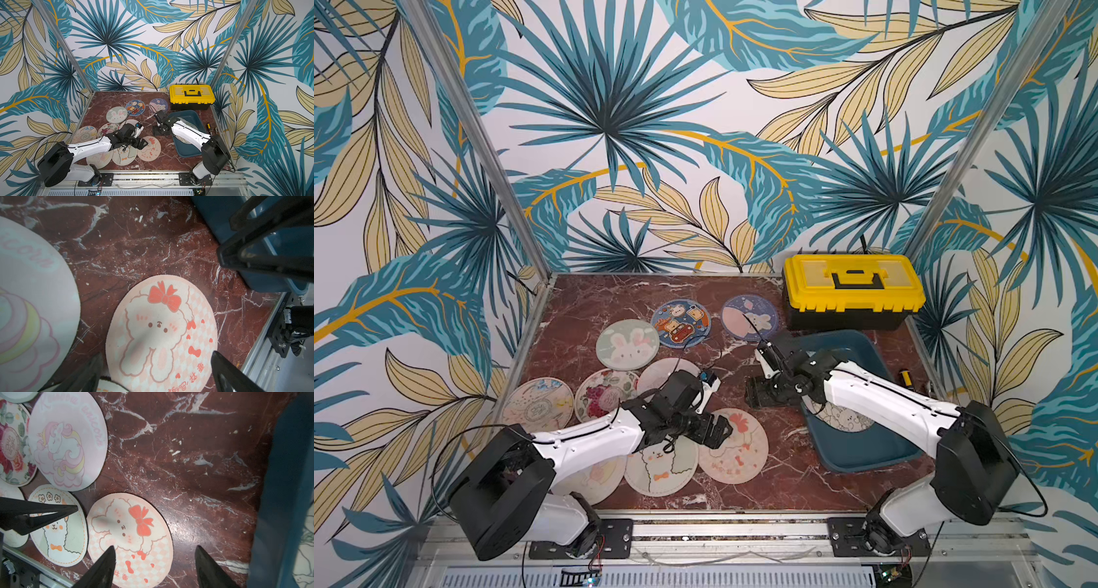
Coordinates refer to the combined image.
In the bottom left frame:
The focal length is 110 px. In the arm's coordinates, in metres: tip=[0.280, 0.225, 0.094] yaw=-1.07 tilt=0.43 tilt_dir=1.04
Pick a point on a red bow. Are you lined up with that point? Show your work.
Red bow: at (143, 526)
Where the gripper would land: (167, 516)
Gap right in the picture ≈ -0.040 m
Gap up in the picture ≈ -0.020 m
Picture right, in the arm's axes = (cos(yaw), sin(yaw)) = (cos(-1.07), sin(-1.07)) = (0.480, -0.877)
Picture up, in the arm's axes = (-sin(yaw), cos(yaw)) = (0.877, 0.480)
Move = gap right × picture right + gap up × picture up = -0.040 × (0.480, -0.877) + (-0.020) × (0.877, 0.480) = (-0.037, 0.025) m
New position = tip + move = (0.280, 0.225) + (-0.037, 0.025) = (0.243, 0.250) m
Length of the move = √((-0.037)² + 0.025²) = 0.045 m
Lined up (within 0.02 m)? 0.045 ≥ 0.02, so no
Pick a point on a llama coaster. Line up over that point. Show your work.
Llama coaster: at (59, 536)
Where the gripper would land: (167, 516)
Gap right in the picture ≈ -0.236 m
Gap up in the picture ≈ -0.063 m
Picture right, in the arm's axes = (cos(yaw), sin(yaw)) = (cos(-1.07), sin(-1.07)) = (0.480, -0.877)
Picture up, in the arm's axes = (-sin(yaw), cos(yaw)) = (0.877, 0.480)
Move = gap right × picture right + gap up × picture up = -0.236 × (0.480, -0.877) + (-0.063) × (0.877, 0.480) = (-0.169, 0.177) m
New position = tip + move = (0.280, 0.225) + (-0.169, 0.177) = (0.111, 0.402) m
Length of the move = √((-0.169)² + 0.177²) = 0.245 m
Lined up already (within 0.02 m)? 0.245 ≥ 0.02, so no
